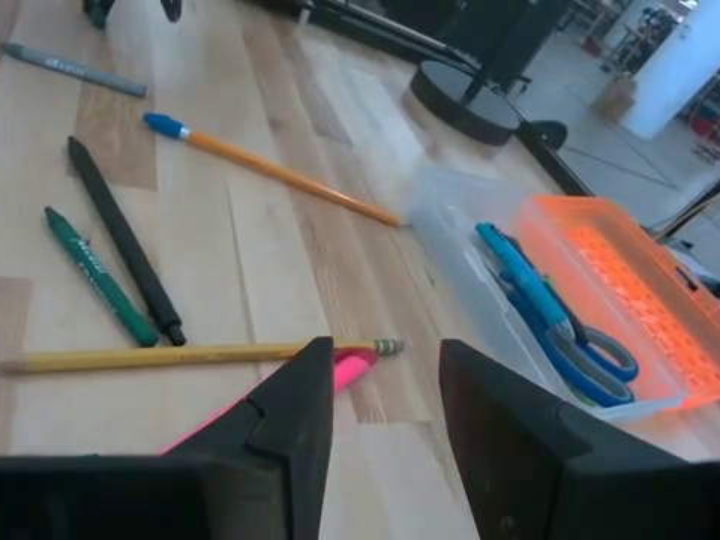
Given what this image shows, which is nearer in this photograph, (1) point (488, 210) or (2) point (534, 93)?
(1) point (488, 210)

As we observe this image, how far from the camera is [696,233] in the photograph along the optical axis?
3.467 metres

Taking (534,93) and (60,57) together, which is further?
(534,93)

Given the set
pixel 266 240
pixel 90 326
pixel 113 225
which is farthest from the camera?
pixel 266 240

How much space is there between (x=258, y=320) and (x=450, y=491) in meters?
0.124

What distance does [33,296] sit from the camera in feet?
0.648

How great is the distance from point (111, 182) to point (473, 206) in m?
0.285

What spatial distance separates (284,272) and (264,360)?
6.5 cm

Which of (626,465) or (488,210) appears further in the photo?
(488,210)

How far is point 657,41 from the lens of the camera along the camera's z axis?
4.557m

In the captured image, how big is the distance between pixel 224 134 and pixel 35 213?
0.154 meters

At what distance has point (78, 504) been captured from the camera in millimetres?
35

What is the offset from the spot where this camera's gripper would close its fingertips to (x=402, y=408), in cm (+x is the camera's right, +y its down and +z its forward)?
(1.5, 5.2, 14.1)

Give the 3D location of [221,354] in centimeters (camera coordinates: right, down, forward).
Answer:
(-6.2, 3.8, 21.7)

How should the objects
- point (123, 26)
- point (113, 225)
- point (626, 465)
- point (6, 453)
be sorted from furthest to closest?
point (123, 26) → point (113, 225) → point (6, 453) → point (626, 465)

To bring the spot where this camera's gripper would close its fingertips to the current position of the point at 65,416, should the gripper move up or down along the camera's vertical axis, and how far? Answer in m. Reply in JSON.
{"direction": "down", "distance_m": 0.034}

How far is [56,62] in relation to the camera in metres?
0.308

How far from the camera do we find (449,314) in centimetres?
32.5

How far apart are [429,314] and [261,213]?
0.125 metres

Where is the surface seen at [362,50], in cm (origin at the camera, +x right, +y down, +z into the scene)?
(0.2, -29.1, 64.8)

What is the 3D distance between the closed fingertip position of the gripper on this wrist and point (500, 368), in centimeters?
2.8

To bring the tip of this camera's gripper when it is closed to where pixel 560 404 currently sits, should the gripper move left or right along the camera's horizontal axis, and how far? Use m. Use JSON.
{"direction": "right", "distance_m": 0.024}

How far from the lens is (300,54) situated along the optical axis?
0.533 meters

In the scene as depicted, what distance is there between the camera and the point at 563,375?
1.012 feet

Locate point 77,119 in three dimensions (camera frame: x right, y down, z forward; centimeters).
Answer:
(-17.0, -9.1, 28.7)

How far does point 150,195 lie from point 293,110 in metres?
0.196

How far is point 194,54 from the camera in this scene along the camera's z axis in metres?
0.416
